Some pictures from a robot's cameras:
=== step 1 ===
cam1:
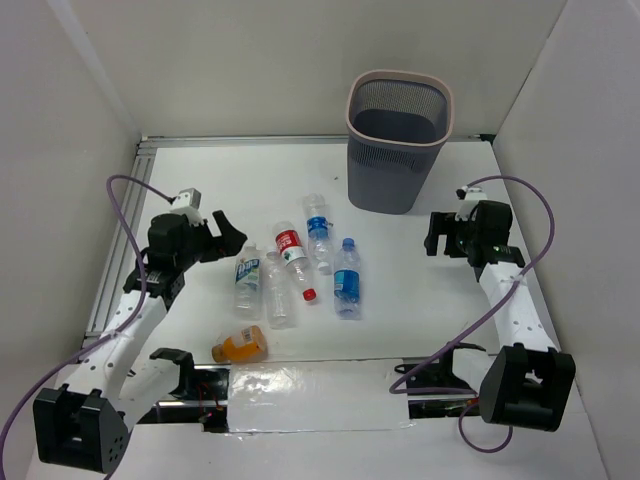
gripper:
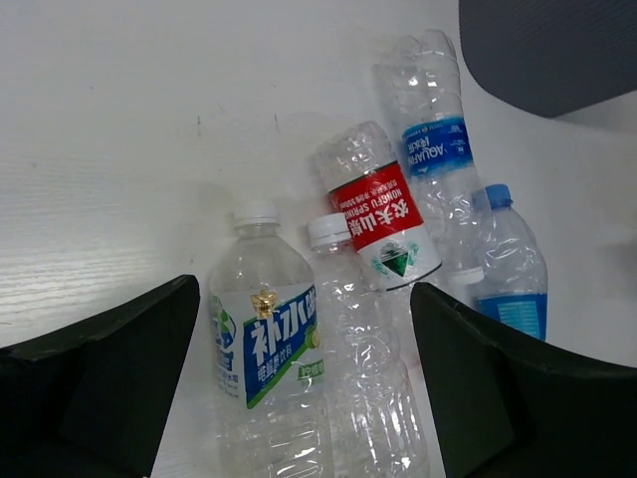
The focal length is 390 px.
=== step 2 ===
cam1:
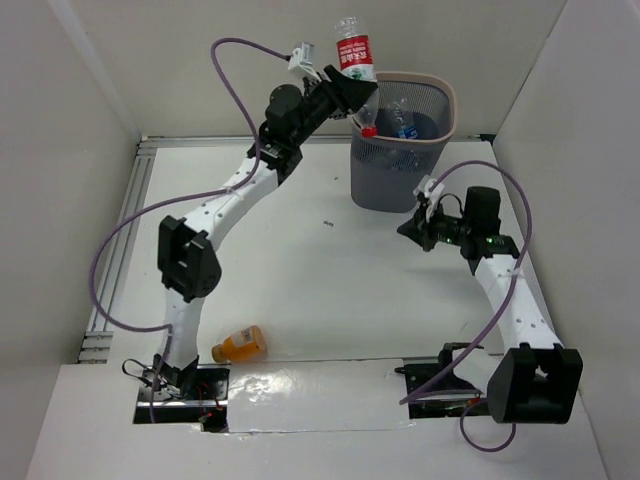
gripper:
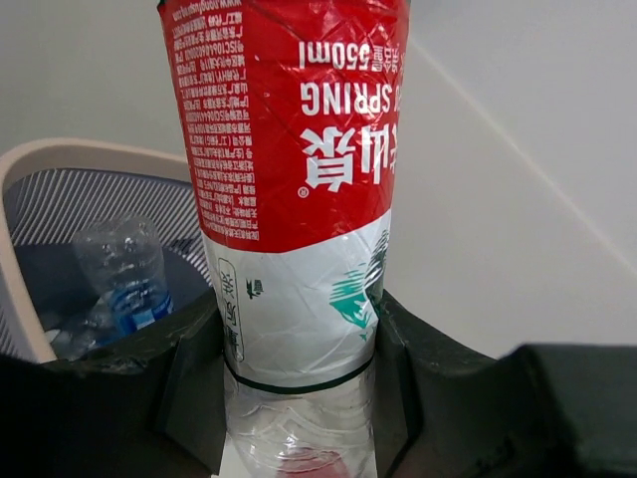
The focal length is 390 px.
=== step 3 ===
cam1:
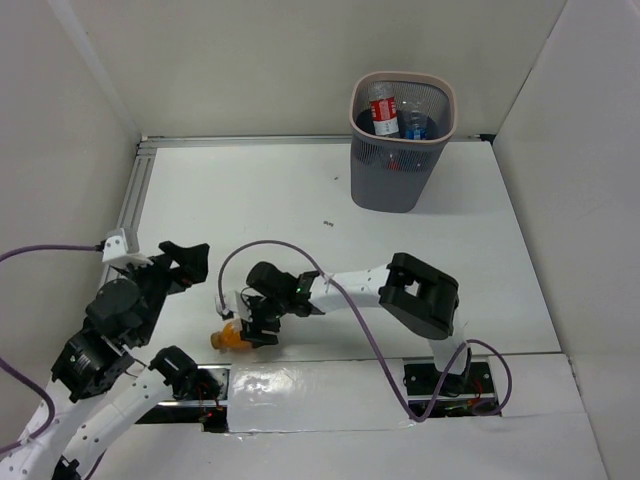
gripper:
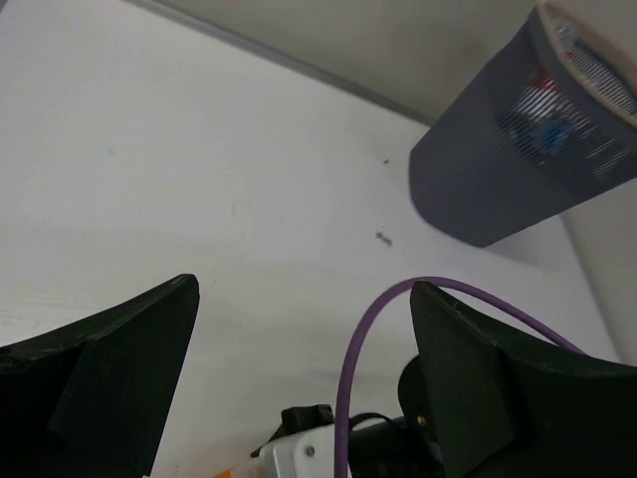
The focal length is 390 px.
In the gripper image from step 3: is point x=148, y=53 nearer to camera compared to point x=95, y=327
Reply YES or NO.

NO.

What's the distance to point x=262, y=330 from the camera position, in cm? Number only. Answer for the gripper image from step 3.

44

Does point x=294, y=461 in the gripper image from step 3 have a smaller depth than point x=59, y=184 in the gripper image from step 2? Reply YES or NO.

YES.

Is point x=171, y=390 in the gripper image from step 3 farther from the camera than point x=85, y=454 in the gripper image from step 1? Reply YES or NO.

YES.

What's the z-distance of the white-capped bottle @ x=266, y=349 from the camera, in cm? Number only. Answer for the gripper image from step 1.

24

